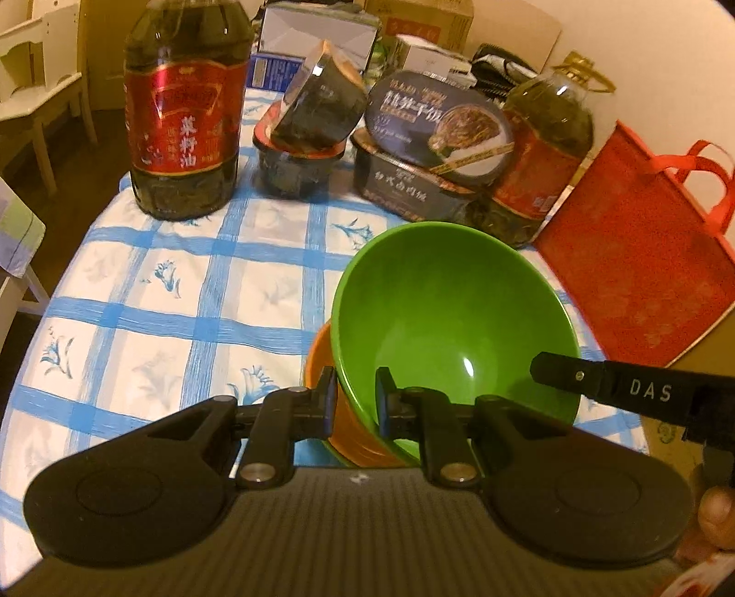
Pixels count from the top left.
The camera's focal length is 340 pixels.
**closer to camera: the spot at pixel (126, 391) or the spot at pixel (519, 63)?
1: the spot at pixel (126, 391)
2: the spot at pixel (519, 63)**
1

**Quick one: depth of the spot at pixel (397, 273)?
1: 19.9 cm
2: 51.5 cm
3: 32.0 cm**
1

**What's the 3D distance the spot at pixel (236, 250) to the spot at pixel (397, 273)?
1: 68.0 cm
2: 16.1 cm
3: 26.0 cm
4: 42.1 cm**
3

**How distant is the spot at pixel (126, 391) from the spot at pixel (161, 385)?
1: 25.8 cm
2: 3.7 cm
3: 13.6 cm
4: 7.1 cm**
2

